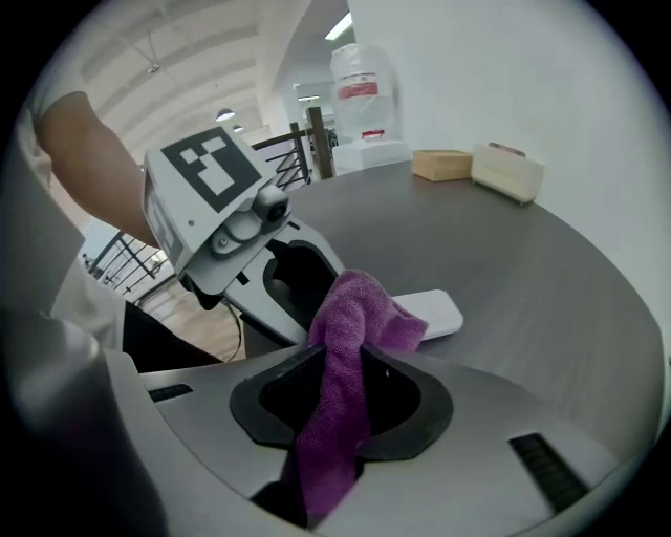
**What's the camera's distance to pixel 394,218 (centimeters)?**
About 29.7 cm from the camera.

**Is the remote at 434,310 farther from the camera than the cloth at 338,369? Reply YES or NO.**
YES.

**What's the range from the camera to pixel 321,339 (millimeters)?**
The camera is 108 mm from pixel 321,339.

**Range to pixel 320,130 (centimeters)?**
Roughly 158.4 cm from the viewpoint.

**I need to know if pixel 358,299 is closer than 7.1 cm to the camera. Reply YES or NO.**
NO.

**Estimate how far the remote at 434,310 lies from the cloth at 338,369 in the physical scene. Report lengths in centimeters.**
I'd say 10.5 cm.

